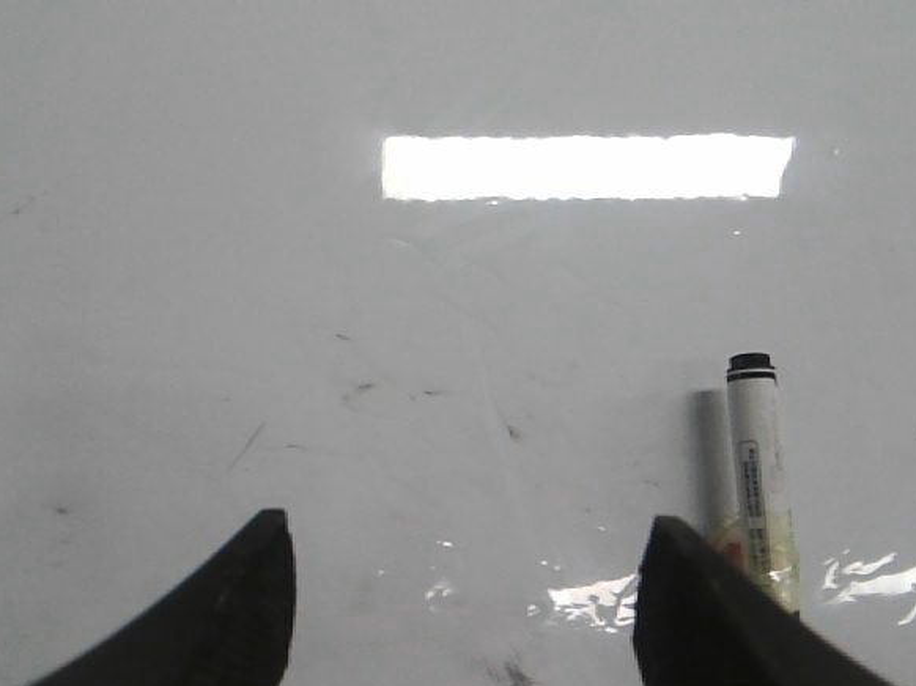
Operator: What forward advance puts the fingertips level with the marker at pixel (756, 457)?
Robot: About 121 mm.
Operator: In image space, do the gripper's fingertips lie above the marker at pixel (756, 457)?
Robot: No.
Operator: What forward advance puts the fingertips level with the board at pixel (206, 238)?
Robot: About 138 mm.
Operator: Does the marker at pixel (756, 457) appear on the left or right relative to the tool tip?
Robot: Right.
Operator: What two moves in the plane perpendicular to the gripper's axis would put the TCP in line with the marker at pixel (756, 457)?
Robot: 92 mm to the right and 48 mm down.
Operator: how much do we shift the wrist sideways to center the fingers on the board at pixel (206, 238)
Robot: 79 mm to the left.
